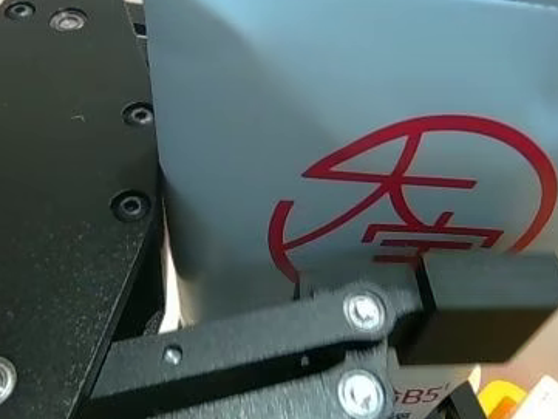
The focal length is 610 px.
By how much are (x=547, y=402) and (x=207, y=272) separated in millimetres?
277

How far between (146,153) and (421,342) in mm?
44

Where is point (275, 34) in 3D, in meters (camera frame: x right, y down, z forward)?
(0.000, -0.018, 0.062)

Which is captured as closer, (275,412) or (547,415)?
(275,412)

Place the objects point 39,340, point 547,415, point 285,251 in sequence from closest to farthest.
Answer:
point 39,340 → point 285,251 → point 547,415

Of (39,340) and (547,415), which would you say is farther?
(547,415)

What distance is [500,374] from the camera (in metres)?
0.376

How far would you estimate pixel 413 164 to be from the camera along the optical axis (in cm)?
7.5

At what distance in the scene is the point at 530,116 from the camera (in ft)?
0.234

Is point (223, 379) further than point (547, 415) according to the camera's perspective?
No

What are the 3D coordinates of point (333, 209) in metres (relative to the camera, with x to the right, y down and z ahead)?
(0.007, 0.000, 0.079)

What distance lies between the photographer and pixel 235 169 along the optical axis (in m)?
0.074

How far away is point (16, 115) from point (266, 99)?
0.117 feet

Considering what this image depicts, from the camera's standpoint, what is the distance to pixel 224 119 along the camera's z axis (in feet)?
0.226

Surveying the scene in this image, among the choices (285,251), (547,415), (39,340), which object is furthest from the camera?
(547,415)

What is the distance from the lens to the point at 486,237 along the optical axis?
0.084 m

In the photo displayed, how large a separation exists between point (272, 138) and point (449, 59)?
0.021 metres

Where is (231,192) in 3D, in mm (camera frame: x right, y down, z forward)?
(-6, -2, 77)

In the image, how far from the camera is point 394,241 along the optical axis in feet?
0.274

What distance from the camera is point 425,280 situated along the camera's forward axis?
0.255 ft

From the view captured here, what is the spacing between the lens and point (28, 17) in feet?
0.307
